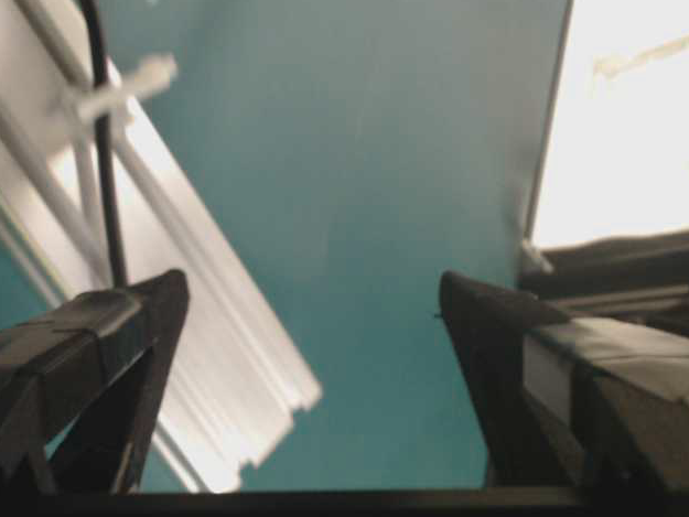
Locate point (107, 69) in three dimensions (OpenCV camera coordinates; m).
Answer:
(-0.078, -0.062, 0.231)

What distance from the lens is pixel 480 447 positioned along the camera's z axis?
1.233 ft

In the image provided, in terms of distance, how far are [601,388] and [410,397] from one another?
0.27m

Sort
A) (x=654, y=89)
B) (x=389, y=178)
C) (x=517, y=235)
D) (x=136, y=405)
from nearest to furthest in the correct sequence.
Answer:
(x=136, y=405), (x=389, y=178), (x=517, y=235), (x=654, y=89)

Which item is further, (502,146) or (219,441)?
(502,146)

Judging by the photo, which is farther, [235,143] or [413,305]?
[413,305]

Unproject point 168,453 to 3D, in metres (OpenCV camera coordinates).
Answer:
(-0.064, 0.071, 0.253)

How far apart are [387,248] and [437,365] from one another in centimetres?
6.6

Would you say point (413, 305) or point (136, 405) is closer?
point (136, 405)

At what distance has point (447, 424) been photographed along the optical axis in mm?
361

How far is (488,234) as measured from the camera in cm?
40.1

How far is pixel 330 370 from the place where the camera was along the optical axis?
320 millimetres

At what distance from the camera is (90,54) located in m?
0.23

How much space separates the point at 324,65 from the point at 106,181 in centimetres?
14.2

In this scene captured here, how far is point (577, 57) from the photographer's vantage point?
1.589 feet

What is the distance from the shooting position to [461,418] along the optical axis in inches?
14.54

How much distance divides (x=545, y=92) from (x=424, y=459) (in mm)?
248

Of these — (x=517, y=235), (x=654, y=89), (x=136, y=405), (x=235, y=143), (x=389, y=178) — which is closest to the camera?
(x=136, y=405)

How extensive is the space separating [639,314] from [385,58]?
0.612 feet

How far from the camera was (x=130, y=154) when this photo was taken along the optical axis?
24.4 cm

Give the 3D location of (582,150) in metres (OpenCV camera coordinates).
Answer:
(0.161, -0.073, 0.476)

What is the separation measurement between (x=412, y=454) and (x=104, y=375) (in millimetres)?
259

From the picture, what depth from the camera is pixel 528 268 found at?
1.349ft
